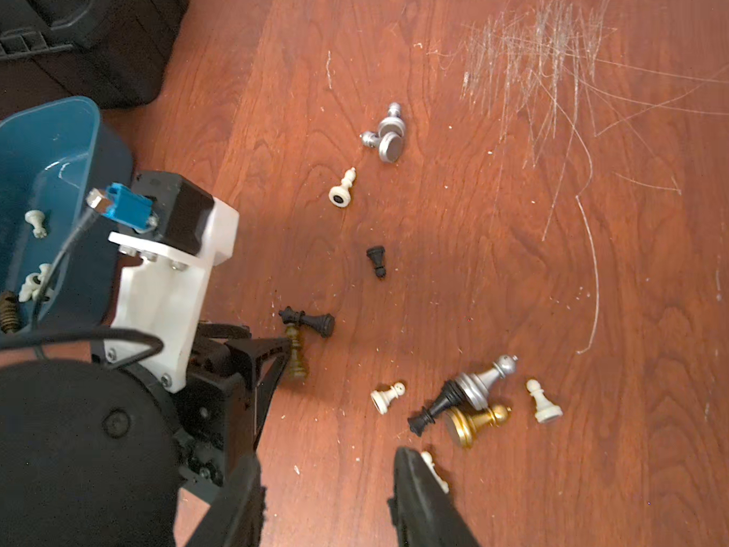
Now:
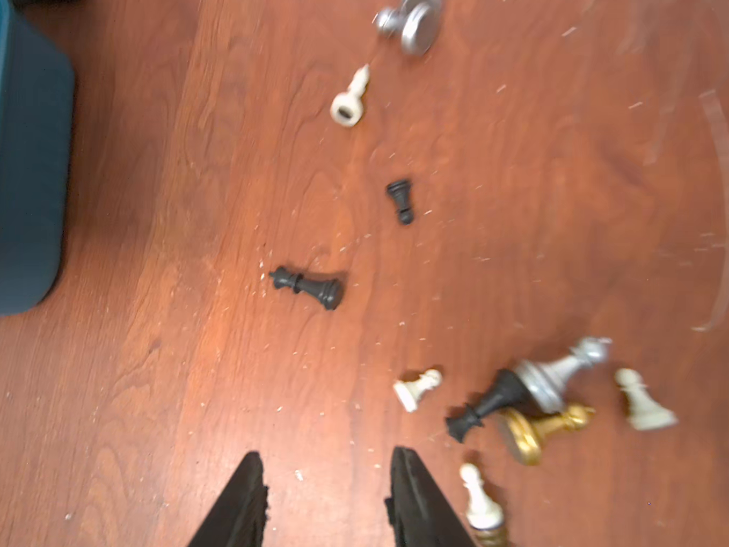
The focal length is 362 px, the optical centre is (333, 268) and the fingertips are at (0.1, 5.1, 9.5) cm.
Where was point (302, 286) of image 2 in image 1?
[304, 320]
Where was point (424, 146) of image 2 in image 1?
[394, 223]
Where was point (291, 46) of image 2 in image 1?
[300, 150]
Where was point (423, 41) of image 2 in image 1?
[393, 154]
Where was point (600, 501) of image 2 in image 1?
[519, 478]
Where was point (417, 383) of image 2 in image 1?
[388, 392]
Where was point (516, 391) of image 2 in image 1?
[457, 395]
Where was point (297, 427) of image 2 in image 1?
[296, 431]
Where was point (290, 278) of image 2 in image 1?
[295, 314]
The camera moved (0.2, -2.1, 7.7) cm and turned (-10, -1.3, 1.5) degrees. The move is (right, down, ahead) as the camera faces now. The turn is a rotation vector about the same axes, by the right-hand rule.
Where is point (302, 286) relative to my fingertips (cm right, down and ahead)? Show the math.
In image 1: (304, 320)
Lens distortion: small, but non-square pixels can throw off triangulation
Depth ≈ 21.4 cm
Right of the camera = (x - centre x) * depth / focal length = (302 - 333) * 21.4 / 362 = -1.8 cm
Down from the camera = (y - centre y) * depth / focal length = (286 - 268) * 21.4 / 362 = 1.1 cm
From the fingertips = (right, down, depth) - fingertips = (-1.8, 1.1, 21.4) - (0.1, 5.1, 9.5) = (-1.9, -4.0, 11.9) cm
Between the fingers? no
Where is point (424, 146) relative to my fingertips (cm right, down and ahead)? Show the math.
In image 1: (394, 223)
Lens distortion: small
Without the rotation = (394, 223) rotated by (10, 1.3, -1.5) degrees = (403, 155)
Shift in x = 403 - 424 = -21 px
Pixels from centre = 403 - 333 = 70 px
Depth = (focal length * move right - pixels from centre * move ahead) / shift = (362 * 0.2 - 70 * 7.7) / (-21) = (72.4 - 539) / (-21) = -466.6 / (-21) = 22.2 cm
Right of the camera ≈ 5.6 cm
Down from the camera ≈ -7.0 cm
From the fingertips = (right, down, depth) - fingertips = (5.6, -7.0, 22.2) - (0.1, 5.1, 9.5) = (5.5, -12.1, 12.7) cm
Between the fingers? no
